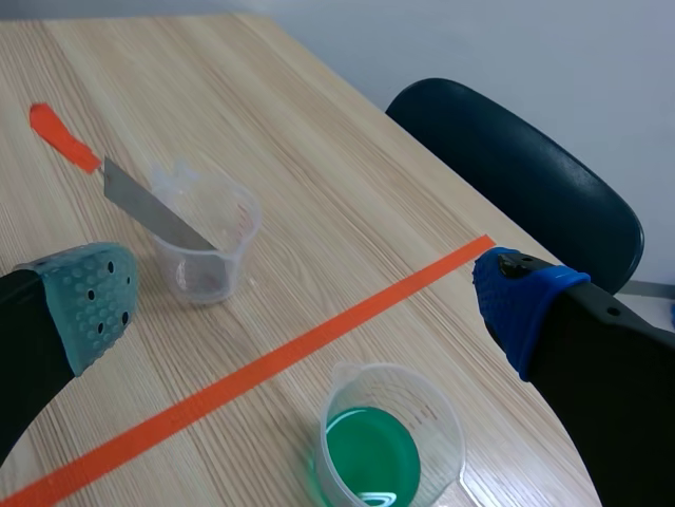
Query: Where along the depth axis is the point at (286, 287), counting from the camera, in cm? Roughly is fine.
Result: The camera is separated from the point at (286, 287) by 41 cm.
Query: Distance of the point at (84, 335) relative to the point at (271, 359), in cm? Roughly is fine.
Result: The point at (271, 359) and the point at (84, 335) are 27 cm apart.
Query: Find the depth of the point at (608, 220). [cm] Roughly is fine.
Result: The point at (608, 220) has a depth from the camera of 53 cm.
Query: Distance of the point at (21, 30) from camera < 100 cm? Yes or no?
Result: yes
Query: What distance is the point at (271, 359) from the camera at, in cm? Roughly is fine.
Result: The depth of the point at (271, 359) is 36 cm.
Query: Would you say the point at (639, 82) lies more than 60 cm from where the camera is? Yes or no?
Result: yes
